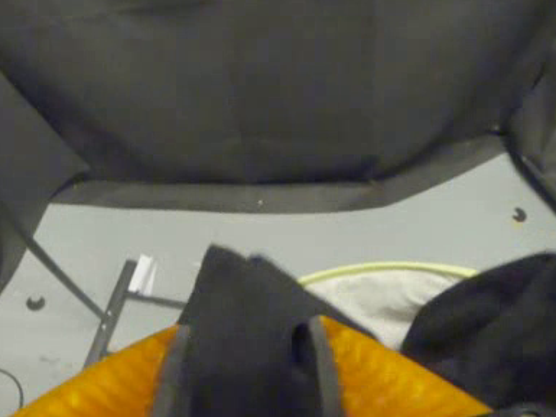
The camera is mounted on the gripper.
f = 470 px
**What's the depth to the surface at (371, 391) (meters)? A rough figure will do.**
roughly 0.10 m

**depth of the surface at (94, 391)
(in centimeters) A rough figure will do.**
roughly 10 cm

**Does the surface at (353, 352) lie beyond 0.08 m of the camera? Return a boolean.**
true

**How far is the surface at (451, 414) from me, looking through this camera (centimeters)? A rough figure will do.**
roughly 9 cm

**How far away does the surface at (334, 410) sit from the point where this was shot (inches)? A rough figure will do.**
roughly 4 in

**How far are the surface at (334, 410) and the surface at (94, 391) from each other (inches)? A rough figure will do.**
roughly 2 in

